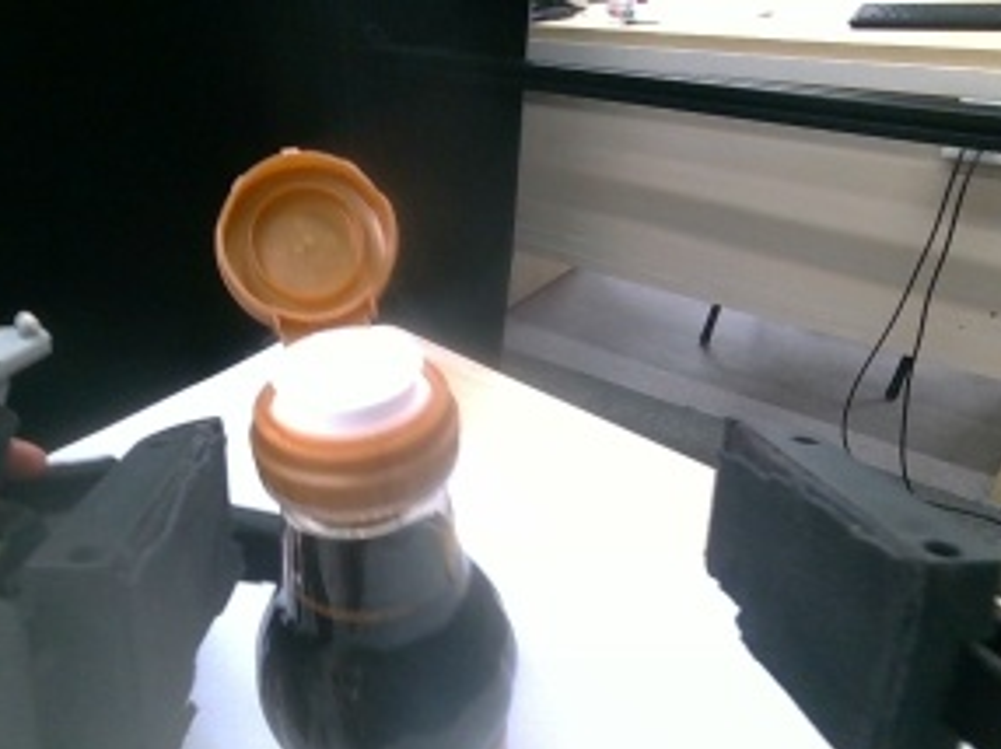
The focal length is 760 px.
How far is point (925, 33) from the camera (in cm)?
114.1
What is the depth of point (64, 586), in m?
0.068
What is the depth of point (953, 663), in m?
0.069
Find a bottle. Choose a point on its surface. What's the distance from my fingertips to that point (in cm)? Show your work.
Where the fingertips would meet: at (460, 478), depth ~ 11.2 cm
Bottle: at (383, 642), depth ~ 15.4 cm
Ahead = object depth - fingertip depth = 15.4 - 11.2 = 4.2 cm
Right of the fingertips ~ -1.2 cm
Down from the fingertips ~ 3.7 cm
Distance = sqrt(ahead**2 + right**2 + down**2) = sqrt(4.2**2 + (-1.2)**2 + 3.7**2) = 5.7 cm
